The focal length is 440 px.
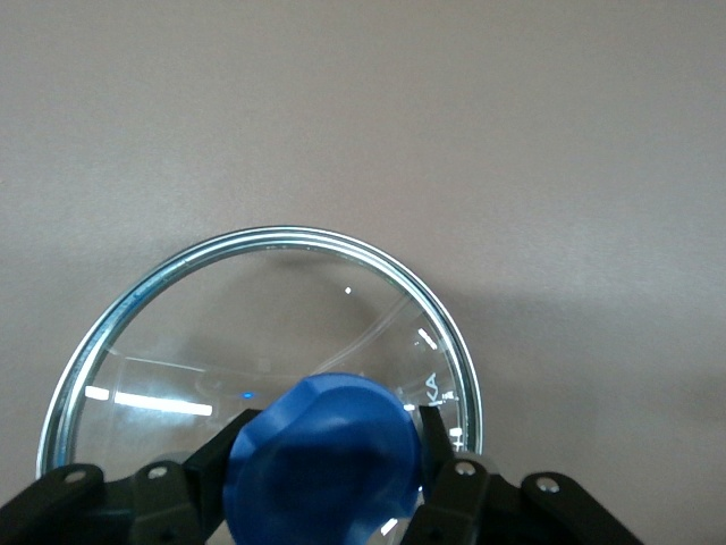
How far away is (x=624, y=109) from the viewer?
0.270 meters

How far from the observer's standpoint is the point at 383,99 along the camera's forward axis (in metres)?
0.251

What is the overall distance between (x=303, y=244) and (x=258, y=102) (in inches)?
4.00

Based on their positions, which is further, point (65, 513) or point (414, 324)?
point (414, 324)

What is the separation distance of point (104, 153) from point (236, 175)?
0.070m

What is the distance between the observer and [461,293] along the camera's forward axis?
0.259 m

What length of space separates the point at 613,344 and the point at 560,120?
14.1 centimetres

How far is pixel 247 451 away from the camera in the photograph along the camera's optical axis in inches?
4.89

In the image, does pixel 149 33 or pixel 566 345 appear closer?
pixel 149 33

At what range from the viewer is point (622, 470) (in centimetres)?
27.4

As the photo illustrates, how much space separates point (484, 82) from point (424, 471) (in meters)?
0.222

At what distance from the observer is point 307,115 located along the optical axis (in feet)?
0.808

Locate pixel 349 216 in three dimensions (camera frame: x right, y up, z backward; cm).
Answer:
(-0.9, 3.5, -25.0)

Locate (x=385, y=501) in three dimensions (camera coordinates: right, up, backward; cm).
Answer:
(0.6, -6.7, -13.1)

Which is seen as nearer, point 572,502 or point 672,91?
point 572,502

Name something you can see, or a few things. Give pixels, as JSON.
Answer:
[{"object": "glass lid", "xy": [271, 329]}]

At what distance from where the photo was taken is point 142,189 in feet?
0.774

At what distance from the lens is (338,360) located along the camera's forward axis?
250 millimetres
